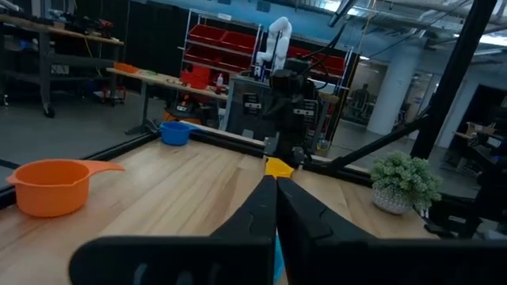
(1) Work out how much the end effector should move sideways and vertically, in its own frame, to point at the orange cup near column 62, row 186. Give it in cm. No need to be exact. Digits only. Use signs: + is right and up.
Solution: [-26, -11]
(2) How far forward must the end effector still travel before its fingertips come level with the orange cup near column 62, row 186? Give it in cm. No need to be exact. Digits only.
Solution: 20
